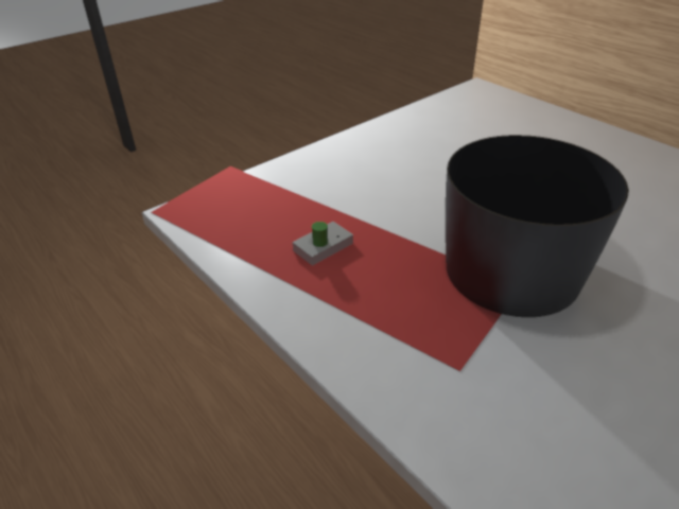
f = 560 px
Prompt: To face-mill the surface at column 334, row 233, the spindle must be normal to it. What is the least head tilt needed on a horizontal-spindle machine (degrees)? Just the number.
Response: 90

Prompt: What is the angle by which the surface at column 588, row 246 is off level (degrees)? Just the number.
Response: 85

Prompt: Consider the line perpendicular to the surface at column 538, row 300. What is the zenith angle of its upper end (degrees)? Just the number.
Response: 83

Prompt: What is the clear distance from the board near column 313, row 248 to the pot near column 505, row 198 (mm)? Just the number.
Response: 152

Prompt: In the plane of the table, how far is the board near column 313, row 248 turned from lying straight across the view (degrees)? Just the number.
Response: 41

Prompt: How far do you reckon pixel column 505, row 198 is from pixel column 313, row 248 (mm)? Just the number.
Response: 325

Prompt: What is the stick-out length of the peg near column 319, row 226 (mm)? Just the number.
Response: 33

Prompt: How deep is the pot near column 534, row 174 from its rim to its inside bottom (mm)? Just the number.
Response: 171

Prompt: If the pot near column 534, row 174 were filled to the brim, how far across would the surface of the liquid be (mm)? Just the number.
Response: 233

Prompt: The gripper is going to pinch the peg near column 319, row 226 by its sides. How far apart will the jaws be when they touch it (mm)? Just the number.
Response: 26

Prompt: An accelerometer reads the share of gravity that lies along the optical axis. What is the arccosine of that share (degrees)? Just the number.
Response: 51

